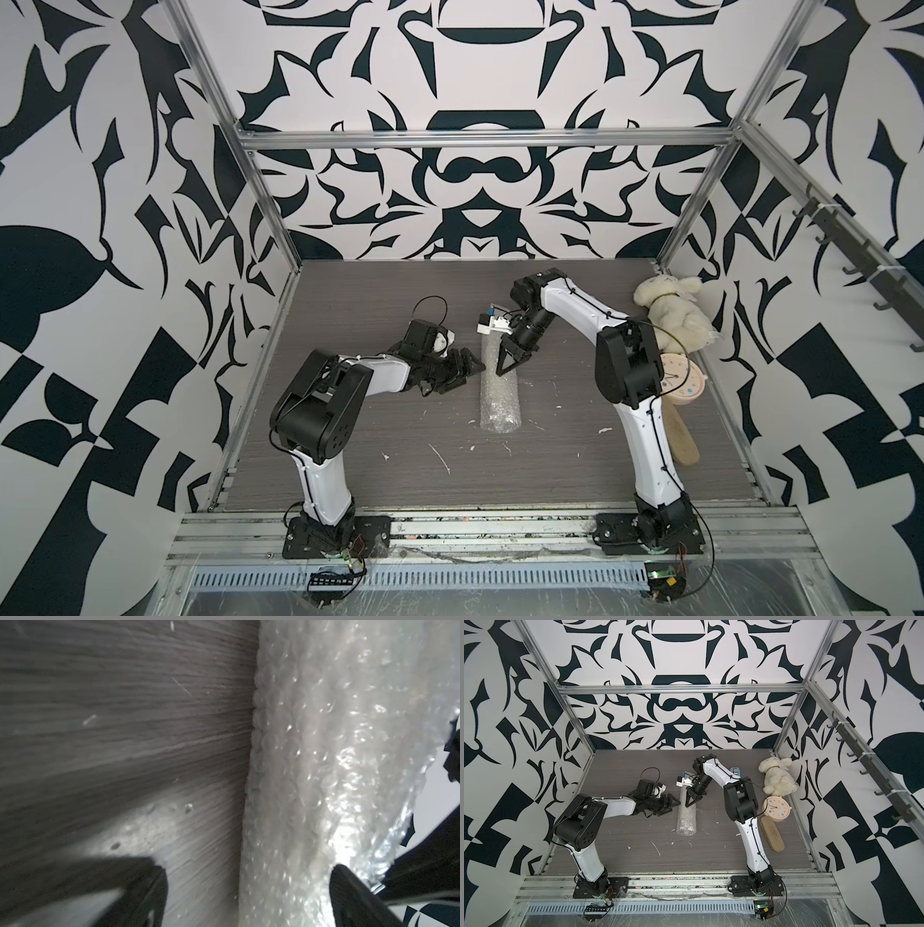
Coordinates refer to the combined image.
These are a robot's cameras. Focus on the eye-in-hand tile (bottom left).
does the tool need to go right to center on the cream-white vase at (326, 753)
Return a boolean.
true
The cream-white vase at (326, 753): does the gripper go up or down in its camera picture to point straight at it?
Needs to go up.
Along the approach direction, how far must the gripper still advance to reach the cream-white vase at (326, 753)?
Approx. 1.7 centimeters.
